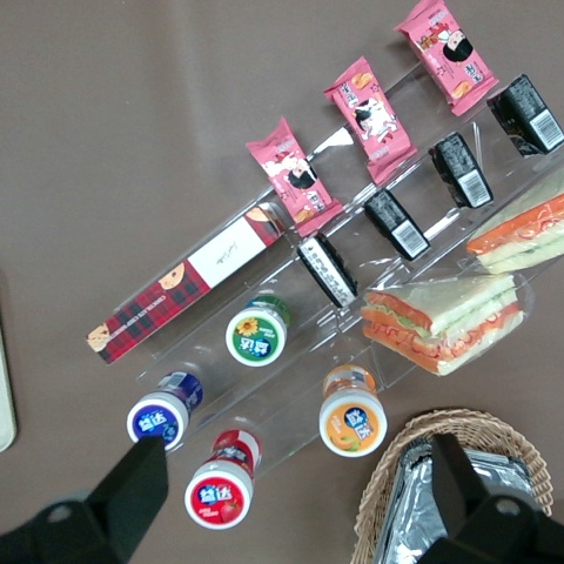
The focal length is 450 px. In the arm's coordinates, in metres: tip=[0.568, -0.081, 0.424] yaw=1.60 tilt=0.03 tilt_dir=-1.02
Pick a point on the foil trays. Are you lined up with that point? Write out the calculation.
Foil trays: pixel (414, 508)
Going straight down, the gripper lands at: (330, 295)
Gap right in the picture ≈ 0.090 m
Gap up in the picture ≈ -0.254 m
Picture right, in the arm's axes = (cos(yaw), sin(yaw)) = (cos(1.60), sin(1.60)) = (-0.029, 1.000)
Picture up, in the arm's axes = (-sin(yaw), cos(yaw)) = (-1.000, -0.029)
Move = gap right × picture right + gap up × picture up = 0.090 × (-0.029, 1.000) + (-0.254) × (-1.000, -0.029) = (0.251, 0.097) m
New position = tip + move = (0.568, -0.081) + (0.251, 0.097) = (0.819, 0.016) m
Length of the move = √(0.251² + 0.097²) = 0.269 m
Lined up (within 0.02 m)? 0.269 ≥ 0.02, so no
